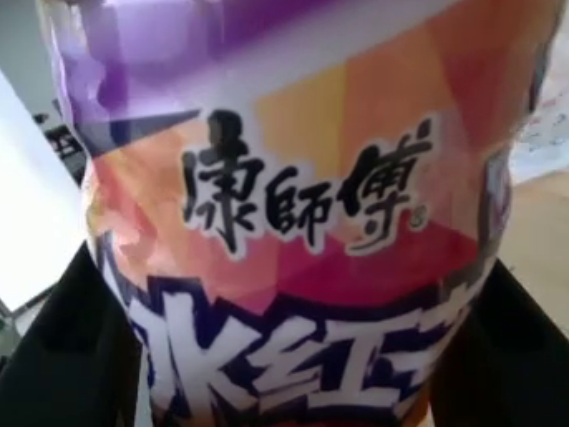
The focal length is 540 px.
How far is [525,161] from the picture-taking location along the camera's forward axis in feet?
1.453

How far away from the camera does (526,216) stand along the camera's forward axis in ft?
1.401

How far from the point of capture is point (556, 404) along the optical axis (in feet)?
0.259

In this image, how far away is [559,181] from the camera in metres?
0.443

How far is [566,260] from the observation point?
372 millimetres

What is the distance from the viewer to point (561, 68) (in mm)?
602

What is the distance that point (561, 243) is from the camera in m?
0.387
